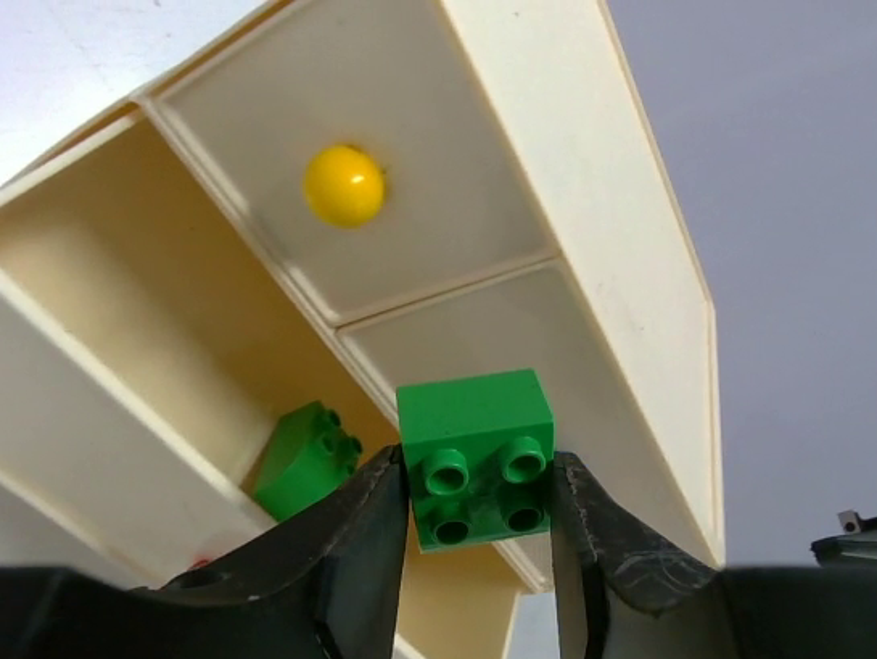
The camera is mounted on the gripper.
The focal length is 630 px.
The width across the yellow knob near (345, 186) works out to 1.9 centimeters.
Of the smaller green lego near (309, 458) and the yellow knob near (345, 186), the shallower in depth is the yellow knob.
